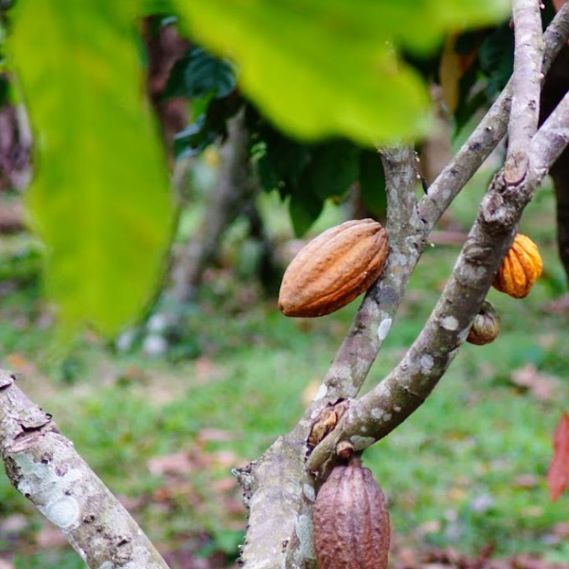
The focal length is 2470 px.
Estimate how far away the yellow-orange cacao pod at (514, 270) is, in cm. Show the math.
Opposite edges: (533, 241), (507, 294)
True span ≈ 6.5 cm
Span in pixels = √((533 - 507)² + (294 - 241)²) = 59 px
Depth = focal length × true span / span in pixels = 2470 × 6.5 / 59 = 272.1 cm
